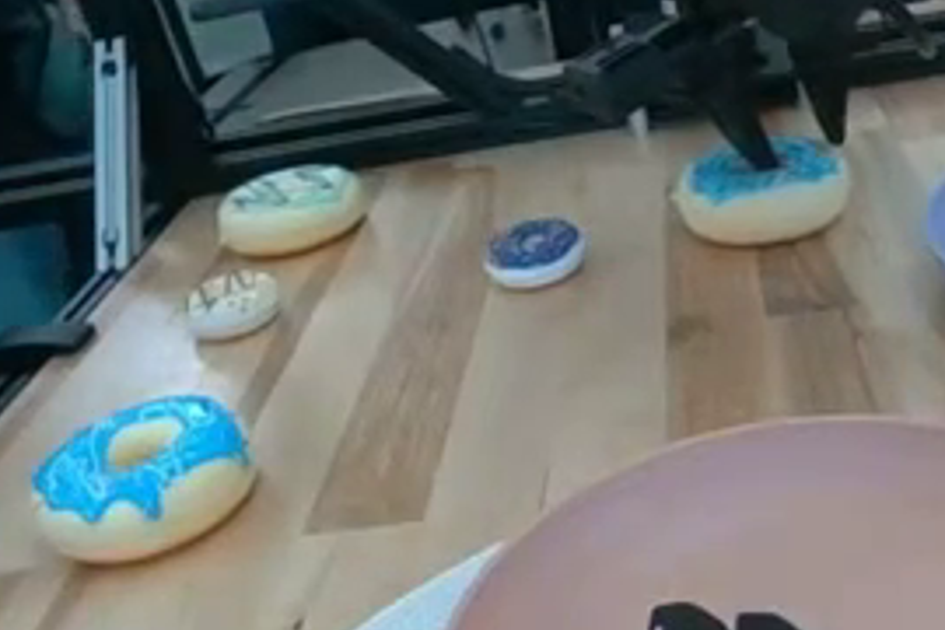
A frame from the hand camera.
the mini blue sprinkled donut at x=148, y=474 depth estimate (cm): 40.6
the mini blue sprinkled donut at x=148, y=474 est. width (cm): 7.7
